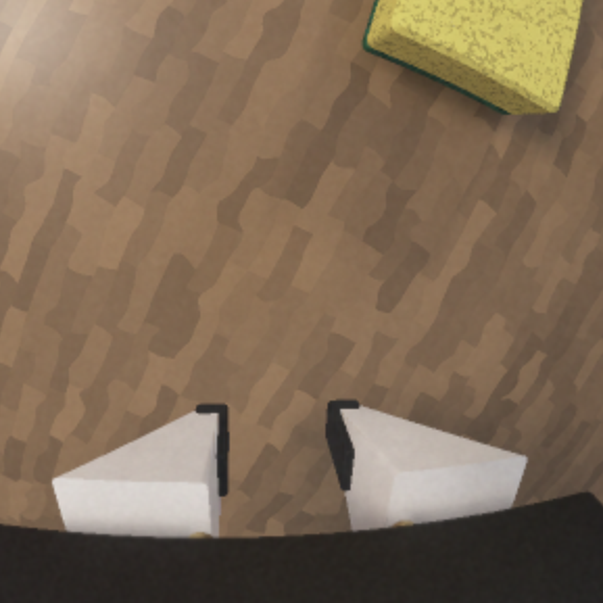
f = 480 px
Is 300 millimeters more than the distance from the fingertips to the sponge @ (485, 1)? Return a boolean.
True
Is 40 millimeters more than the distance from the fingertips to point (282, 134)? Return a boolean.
False
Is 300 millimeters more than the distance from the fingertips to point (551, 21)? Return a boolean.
True
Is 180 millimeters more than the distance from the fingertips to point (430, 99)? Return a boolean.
True
